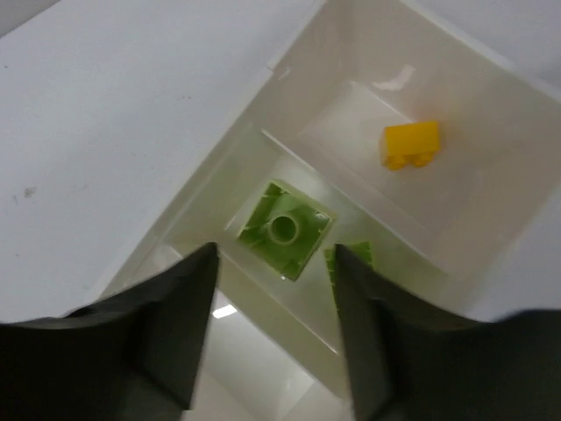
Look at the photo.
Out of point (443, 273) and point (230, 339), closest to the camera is point (443, 273).
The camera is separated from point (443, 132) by 23 cm.
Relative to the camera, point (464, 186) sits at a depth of 23 cm.
